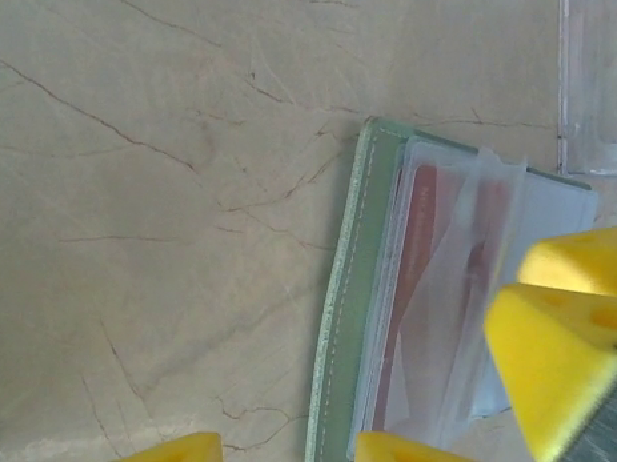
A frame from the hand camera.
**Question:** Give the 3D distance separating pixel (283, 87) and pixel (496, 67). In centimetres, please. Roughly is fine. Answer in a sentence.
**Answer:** It comes to 10 cm.

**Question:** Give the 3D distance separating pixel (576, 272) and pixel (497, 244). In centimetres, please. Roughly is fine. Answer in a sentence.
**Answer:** It comes to 4 cm.

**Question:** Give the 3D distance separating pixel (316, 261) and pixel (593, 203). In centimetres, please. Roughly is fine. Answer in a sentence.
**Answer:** It comes to 16 cm.

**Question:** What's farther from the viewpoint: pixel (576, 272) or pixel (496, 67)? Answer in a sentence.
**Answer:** My answer is pixel (496, 67).

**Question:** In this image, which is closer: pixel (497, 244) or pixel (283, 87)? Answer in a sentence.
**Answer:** The nearer one is pixel (283, 87).

